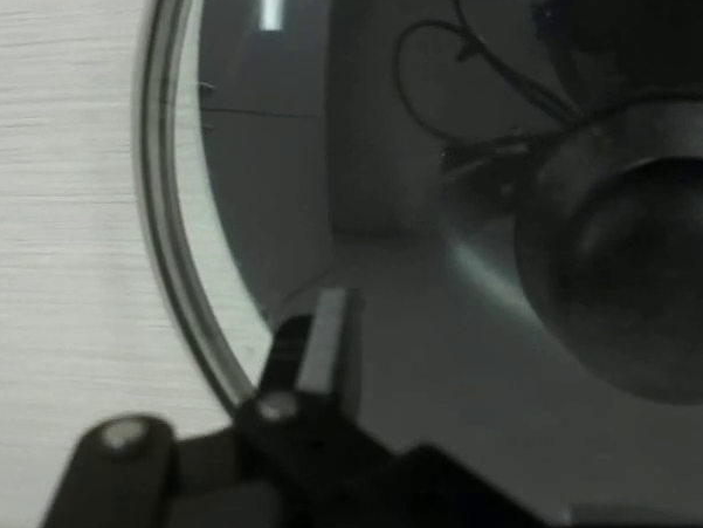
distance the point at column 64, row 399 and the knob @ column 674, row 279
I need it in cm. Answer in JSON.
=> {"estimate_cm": 37.3}
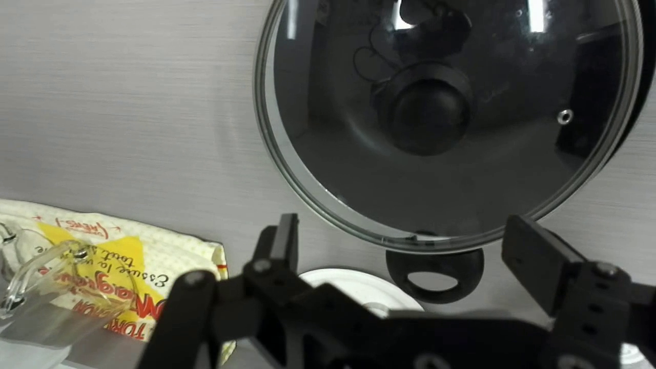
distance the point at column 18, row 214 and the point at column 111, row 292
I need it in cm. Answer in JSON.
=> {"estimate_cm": 20.2}
